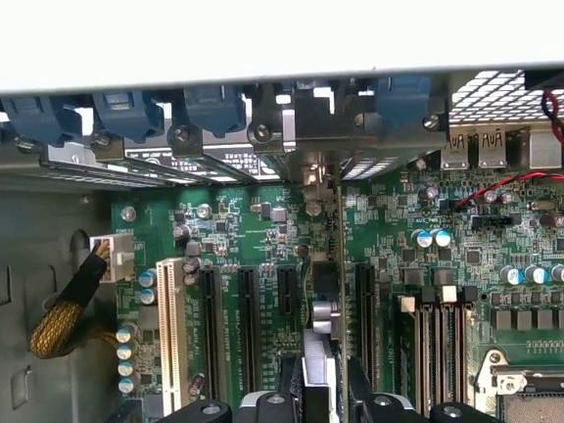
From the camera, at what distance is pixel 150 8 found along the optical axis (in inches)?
2.11

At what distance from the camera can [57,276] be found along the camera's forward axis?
17.9cm

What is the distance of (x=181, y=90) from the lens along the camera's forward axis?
9.5 cm

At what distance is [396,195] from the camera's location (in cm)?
20.2

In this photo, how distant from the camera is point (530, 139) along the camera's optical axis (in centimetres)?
17.0

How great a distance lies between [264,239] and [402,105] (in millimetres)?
134

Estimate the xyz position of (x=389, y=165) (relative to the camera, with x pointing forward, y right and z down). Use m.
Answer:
(0.134, 0.037, -0.016)

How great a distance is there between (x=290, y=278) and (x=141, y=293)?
80mm

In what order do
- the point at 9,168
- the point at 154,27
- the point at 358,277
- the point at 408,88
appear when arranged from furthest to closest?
the point at 358,277 → the point at 9,168 → the point at 408,88 → the point at 154,27

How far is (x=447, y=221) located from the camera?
20.0 cm

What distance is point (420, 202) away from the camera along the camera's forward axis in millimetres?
201

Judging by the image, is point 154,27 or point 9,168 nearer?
point 154,27

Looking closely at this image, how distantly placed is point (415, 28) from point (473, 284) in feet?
0.595

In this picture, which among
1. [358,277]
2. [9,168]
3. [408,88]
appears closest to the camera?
[408,88]

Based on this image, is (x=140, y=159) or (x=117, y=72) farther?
(x=140, y=159)

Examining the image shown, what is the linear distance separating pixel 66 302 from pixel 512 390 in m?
0.215

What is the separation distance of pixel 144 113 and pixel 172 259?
0.132 m

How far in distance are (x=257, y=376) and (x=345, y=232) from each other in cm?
9.1

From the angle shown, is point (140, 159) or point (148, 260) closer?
point (140, 159)

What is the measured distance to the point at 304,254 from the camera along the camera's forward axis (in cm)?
20.4

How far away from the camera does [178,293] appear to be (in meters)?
0.200

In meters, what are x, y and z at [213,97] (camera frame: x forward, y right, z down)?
(0.083, -0.014, -0.024)

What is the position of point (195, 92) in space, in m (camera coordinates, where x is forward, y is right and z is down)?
(0.083, -0.018, -0.025)
